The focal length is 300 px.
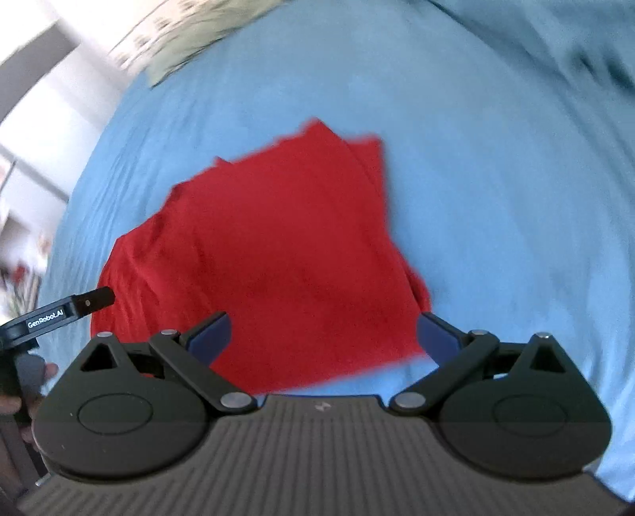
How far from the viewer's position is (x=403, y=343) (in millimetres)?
172

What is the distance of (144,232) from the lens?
350mm

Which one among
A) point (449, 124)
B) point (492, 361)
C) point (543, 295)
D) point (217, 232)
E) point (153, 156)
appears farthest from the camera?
point (153, 156)

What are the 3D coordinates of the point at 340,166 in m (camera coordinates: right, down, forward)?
(0.015, -0.076, 0.252)

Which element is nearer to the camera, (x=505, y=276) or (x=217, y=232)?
(x=505, y=276)

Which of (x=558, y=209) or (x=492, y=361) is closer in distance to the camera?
(x=492, y=361)

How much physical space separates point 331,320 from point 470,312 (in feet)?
0.295

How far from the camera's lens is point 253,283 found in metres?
0.234

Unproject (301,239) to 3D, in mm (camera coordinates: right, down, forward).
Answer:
(-18, -11, 234)

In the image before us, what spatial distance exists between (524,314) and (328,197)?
171 millimetres

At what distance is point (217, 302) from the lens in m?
0.243

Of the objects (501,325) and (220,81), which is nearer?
(501,325)

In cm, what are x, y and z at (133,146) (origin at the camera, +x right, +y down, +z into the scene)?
(-45.3, -25.5, 57.0)

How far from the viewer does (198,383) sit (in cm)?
6.4

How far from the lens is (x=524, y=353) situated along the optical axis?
6.9 cm

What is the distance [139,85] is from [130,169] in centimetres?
77.3

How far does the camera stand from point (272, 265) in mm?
234

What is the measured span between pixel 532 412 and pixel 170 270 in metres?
0.321

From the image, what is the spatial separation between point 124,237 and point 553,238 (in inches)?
19.66

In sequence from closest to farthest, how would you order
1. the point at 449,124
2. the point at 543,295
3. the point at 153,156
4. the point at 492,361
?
the point at 492,361
the point at 543,295
the point at 449,124
the point at 153,156

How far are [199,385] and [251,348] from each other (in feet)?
0.498

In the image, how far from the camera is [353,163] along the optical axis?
0.811ft

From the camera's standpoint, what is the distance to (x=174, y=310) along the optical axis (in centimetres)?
25.9
